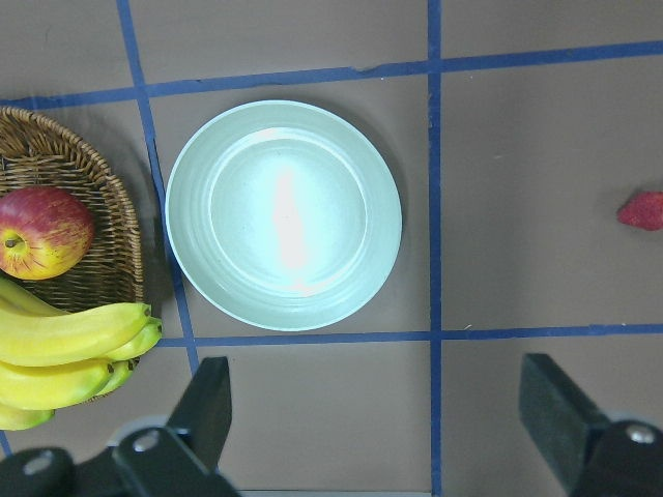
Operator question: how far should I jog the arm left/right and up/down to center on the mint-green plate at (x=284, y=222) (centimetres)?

6.5 left / 0.6 up

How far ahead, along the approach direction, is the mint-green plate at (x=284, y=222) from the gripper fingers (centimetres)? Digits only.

26.2

